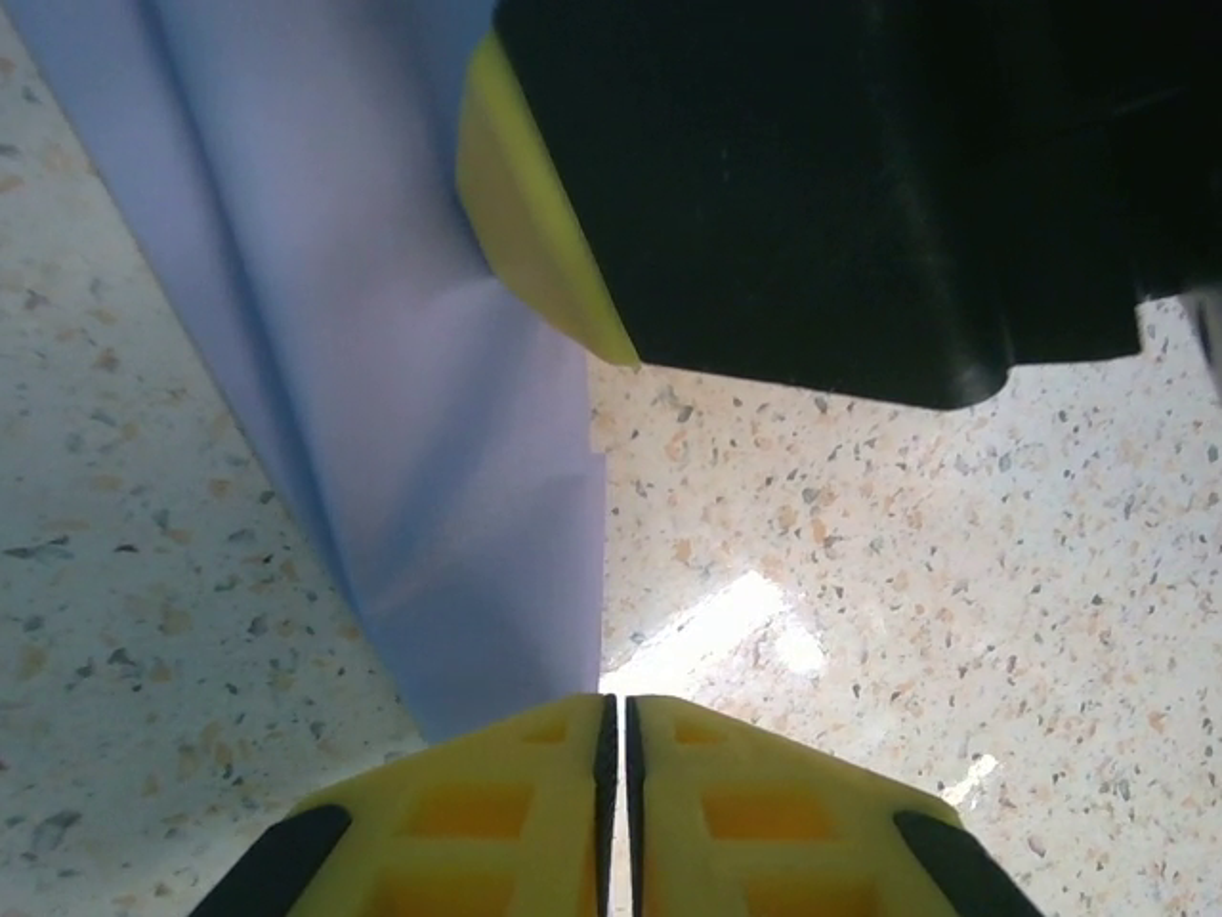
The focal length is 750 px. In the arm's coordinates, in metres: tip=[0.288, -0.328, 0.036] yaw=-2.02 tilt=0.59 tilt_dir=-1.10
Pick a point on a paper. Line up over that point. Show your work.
Paper: pixel (270, 138)
Spot straight below the gripper: (563, 675)
Gap right in the image ≈ -0.041 m
Gap up in the image ≈ 0.077 m
Image right, in the arm's axes = (cos(yaw), sin(yaw)) = (cos(-2.02), sin(-2.02)) = (-0.434, -0.901)
Image up, in the arm's axes = (-sin(yaw), cos(yaw)) = (0.901, -0.434)
Move = gap right × image right + gap up × image up = -0.041 × (-0.434, -0.901) + 0.077 × (0.901, -0.434) = (0.087, 0.004) m
Goal = tip + move = (0.288, -0.328) + (0.087, 0.004) = (0.375, -0.324) m
Length of the move = √(0.087² + 0.004²) = 0.087 m
Lined up already (within 0.02 m)? 0.087 ≥ 0.02, so no
